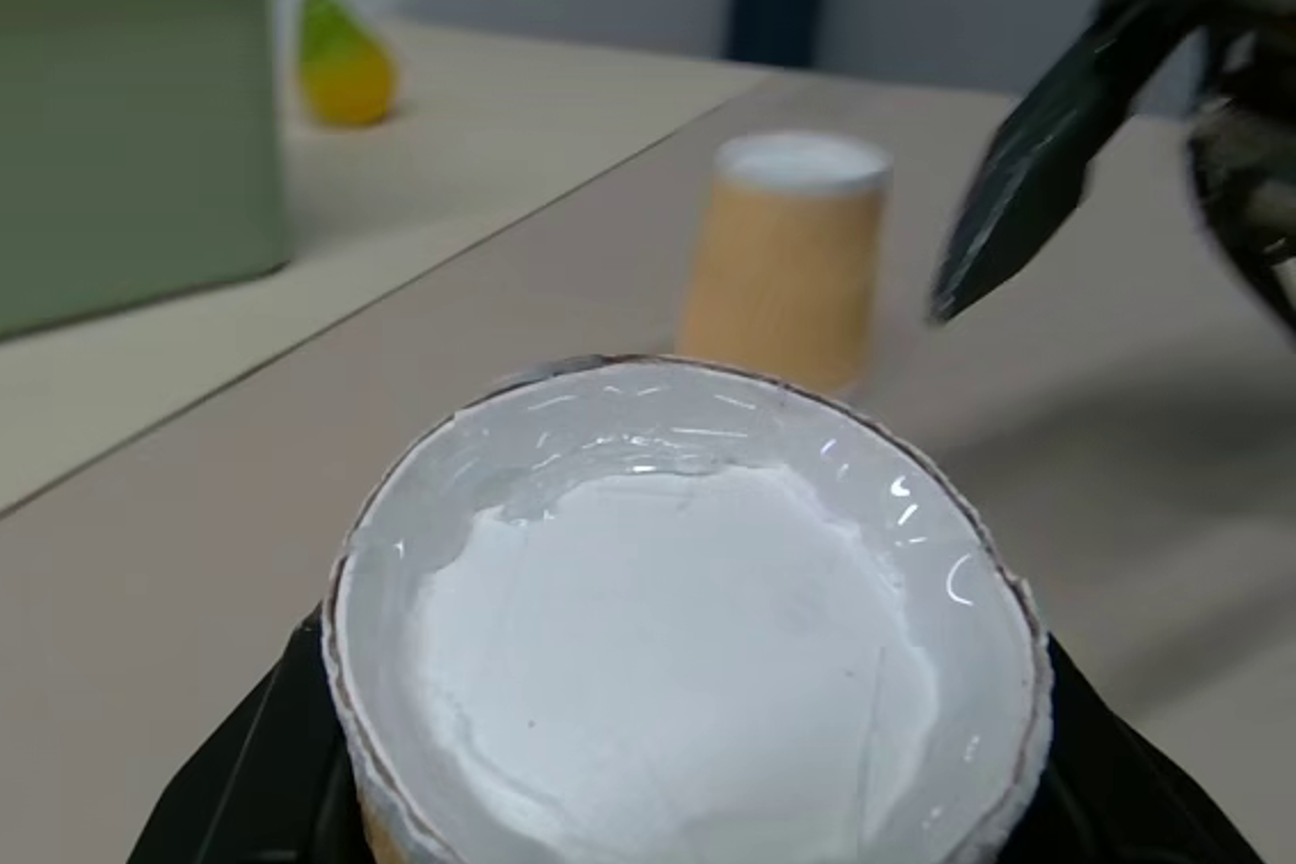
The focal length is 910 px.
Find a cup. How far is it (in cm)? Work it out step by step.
Position in the image: (689, 675)
Edge pixels: (345, 723), (1048, 713)
Span in the image = √((1048 - 345)² + (723 - 713)²) = 703 px
Actual span ≈ 4.9 cm
Distance from the camera = focal length · actual span / span in the image = 910 · 4.9 / 703 = 6.3 cm
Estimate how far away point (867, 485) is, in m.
0.07
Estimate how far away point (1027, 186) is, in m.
0.17
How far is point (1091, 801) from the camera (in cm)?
6.1
